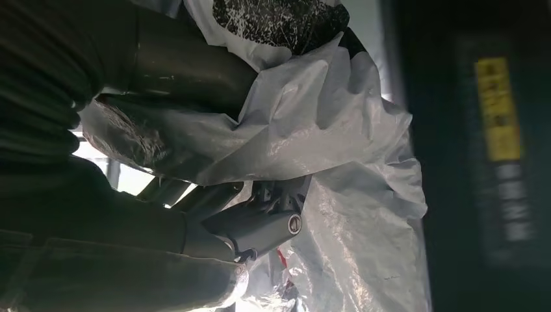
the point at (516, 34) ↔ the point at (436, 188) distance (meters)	0.15
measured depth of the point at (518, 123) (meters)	0.21
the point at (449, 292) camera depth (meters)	0.19
